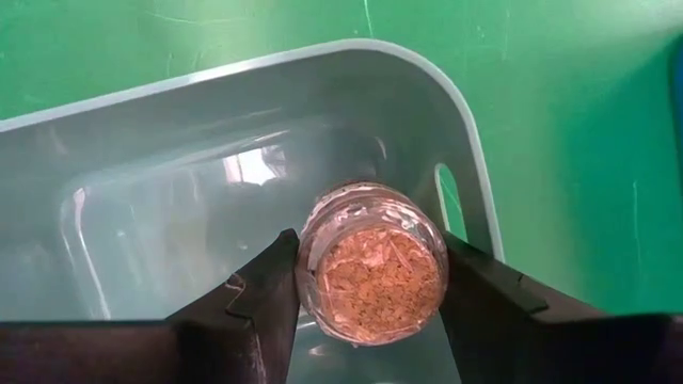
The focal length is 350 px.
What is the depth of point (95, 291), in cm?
14.5
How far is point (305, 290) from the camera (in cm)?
8.8
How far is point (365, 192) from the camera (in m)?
0.102
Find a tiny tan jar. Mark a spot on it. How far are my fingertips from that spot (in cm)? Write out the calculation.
Where the fingertips would meet: pixel (373, 249), depth: about 10.9 cm
Tiny tan jar: pixel (374, 257), depth: about 8.3 cm
Forward = object depth - fingertip depth = 8.3 - 10.9 = -2.6 cm
Right of the fingertips: about -0.2 cm
Down from the fingertips: about -0.3 cm
Straight-line distance = sqrt(forward^2 + right^2 + down^2) = sqrt((-2.6)^2 + (-0.2)^2 + (-0.3)^2) = 2.6 cm
